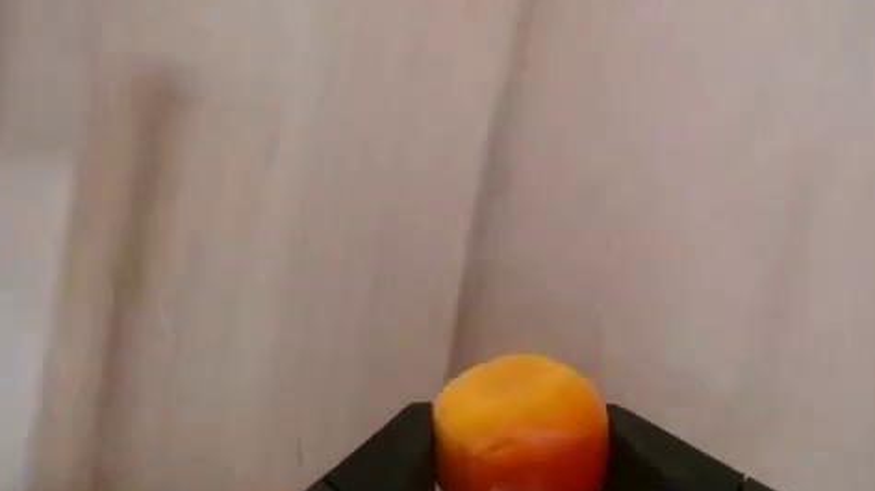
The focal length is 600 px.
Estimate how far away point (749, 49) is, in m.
0.131
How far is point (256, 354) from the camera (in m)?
0.133
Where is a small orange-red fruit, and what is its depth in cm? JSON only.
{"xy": [519, 438], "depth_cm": 8.5}
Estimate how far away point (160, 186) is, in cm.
13.3
